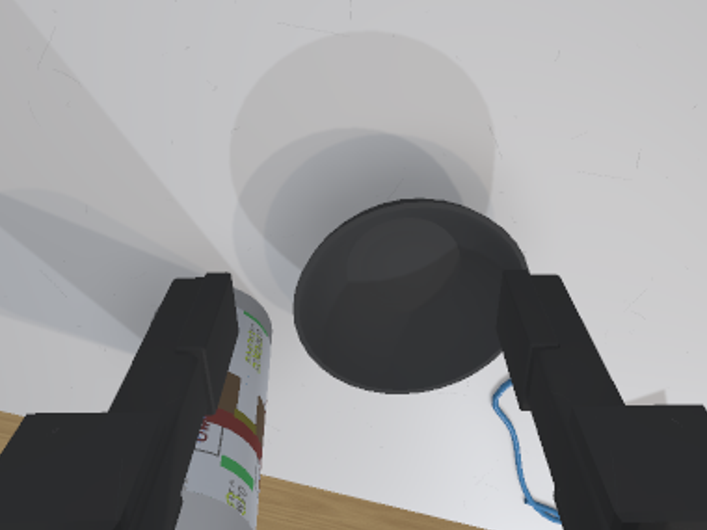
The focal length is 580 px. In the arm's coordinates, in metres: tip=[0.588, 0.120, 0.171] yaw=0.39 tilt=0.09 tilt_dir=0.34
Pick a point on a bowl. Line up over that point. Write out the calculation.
Bowl: pixel (406, 296)
Going straight down, the gripper lands at: (340, 108)
Error right in the picture: about 0.034 m
Error up in the picture: about -0.114 m
Picture right, in the arm's axes = (cos(yaw), sin(yaw)) = (cos(0.39), sin(0.39)) = (0.925, 0.380)
Picture up, in the arm's axes = (-sin(yaw), cos(yaw)) = (-0.380, 0.925)
Move = error right * picture right + error up * picture up = 0.034 * (0.925, 0.380) + (-0.114) * (-0.380, 0.925) = (0.075, -0.093) m
Goal = tip + move = (0.588, 0.120) + (0.075, -0.093) = (0.663, 0.027) m
Length of the move = sqrt(0.075^2 + (-0.093)^2) = 0.119 m
Already lined up (within 0.02 m)? 0.119 >= 0.02, so no
